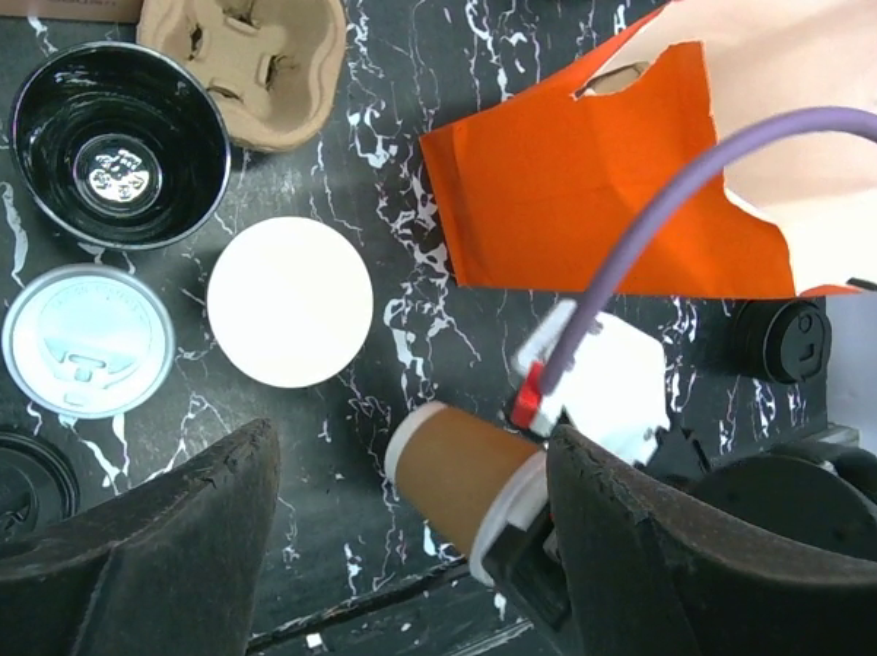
If the gripper pushed the cup sideways away from itself, which way would the cup slide, left or right, from the camera's view? Answer: left
Starting from the middle of the photo, should the arm slide right or left to avoid the cup? Answer: right
